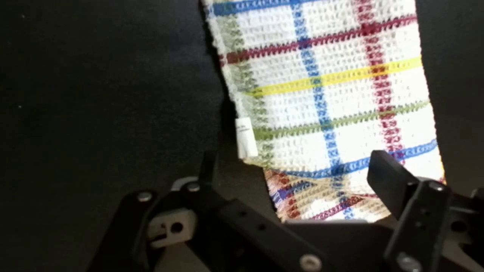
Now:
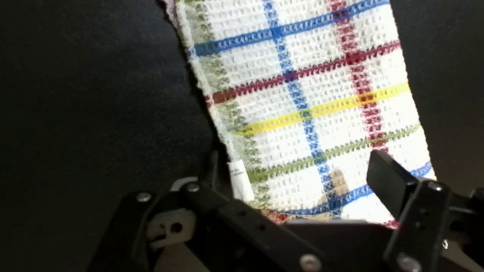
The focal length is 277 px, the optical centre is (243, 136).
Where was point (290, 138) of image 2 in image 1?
[299, 103]
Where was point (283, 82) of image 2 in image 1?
[296, 49]
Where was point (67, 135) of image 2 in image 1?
[88, 81]
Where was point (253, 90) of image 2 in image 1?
[266, 53]
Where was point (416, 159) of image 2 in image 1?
[423, 135]
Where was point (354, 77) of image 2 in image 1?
[368, 48]
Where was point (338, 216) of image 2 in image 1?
[339, 182]
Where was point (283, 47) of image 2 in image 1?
[299, 14]
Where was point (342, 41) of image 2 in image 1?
[359, 12]
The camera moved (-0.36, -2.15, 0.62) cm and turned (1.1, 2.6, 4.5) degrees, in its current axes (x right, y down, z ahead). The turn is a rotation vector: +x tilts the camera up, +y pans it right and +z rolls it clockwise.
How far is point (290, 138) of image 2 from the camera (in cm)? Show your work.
In image 1: (299, 103)
Lens distortion: small
Corrected for the turn = (299, 103) rotated by (-1.1, -2.6, -4.5) degrees = (283, 105)
Disparity in y = 105 − 138 = -33 px
Pixels from centre = 105 − 136 = -31 px
Depth = (focal length × move down − pixels from centre × move ahead) / disparity = (277 × (-2.15) − (-31) × 0.62) / (-33) = (-595.55 − (-19.22)) / (-33) = -576.33 / (-33) = 17.5 cm
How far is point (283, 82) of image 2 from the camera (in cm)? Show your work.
In image 1: (296, 49)
Lens distortion: small
Corrected for the turn = (296, 49) rotated by (-1.1, -2.6, -4.5) degrees = (276, 52)
Disparity in y = 52 − 82 = -30 px
Pixels from centre = 52 − 136 = -84 px
Depth = (focal length × move down − pixels from centre × move ahead) / disparity = (277 × (-2.15) − (-84) × 0.62) / (-30) = (-595.55 − (-52.08)) / (-30) = -543.47 / (-30) = 18.1 cm
